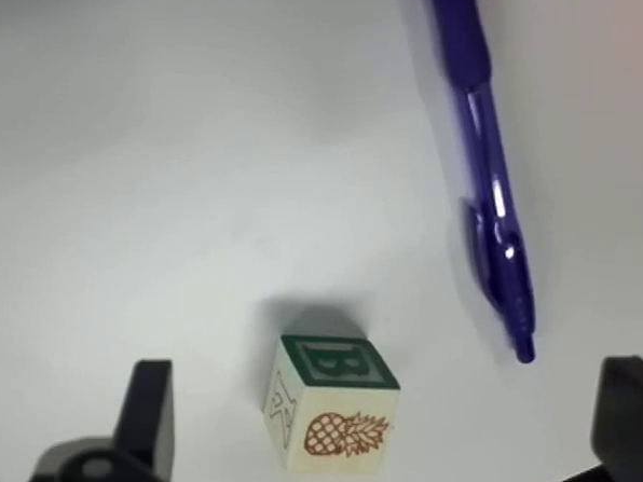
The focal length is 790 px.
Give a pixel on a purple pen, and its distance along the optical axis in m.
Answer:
[477,124], 0.226 m

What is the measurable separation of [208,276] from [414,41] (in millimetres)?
86

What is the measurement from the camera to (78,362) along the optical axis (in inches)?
8.97

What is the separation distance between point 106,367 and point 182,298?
0.104 ft

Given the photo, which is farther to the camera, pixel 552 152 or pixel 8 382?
pixel 552 152

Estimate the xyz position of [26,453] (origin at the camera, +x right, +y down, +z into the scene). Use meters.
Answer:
(-0.091, 0.066, 0.235)

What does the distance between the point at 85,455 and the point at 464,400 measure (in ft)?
0.599

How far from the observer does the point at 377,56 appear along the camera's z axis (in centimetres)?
21.8

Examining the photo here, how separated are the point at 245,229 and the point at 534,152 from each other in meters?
0.089

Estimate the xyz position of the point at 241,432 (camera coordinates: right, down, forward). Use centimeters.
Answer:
(-2.6, 6.3, 25.4)

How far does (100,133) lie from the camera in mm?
204

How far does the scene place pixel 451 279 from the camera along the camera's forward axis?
9.95 inches

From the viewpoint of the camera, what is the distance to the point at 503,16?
223 mm

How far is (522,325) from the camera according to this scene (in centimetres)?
25.6

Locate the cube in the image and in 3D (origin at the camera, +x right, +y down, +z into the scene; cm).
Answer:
[339,415], at (0.5, 5.0, 22.4)

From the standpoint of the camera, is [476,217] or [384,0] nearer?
[384,0]

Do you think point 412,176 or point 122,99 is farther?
point 412,176

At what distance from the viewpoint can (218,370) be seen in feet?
0.794

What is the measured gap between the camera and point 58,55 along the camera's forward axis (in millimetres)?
195
